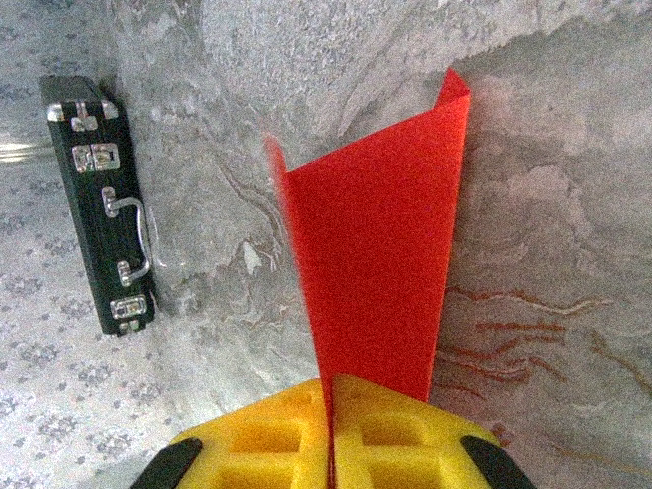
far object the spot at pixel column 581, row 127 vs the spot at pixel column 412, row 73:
The spot at pixel column 412, row 73.
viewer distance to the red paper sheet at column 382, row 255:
11cm.
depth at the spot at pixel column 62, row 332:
65cm.
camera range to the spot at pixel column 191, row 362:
44cm.
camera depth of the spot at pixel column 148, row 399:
67cm.
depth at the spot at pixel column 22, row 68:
55cm.
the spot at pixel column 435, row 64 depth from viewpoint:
10cm.
